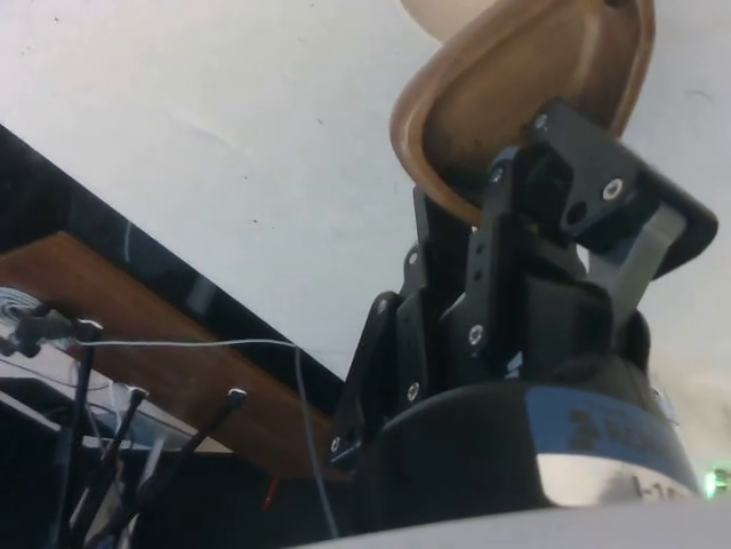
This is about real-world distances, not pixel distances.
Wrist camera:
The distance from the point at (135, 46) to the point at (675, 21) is 36.5 cm.
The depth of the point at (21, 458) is 205.7 cm.
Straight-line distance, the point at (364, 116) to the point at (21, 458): 195.6 cm.
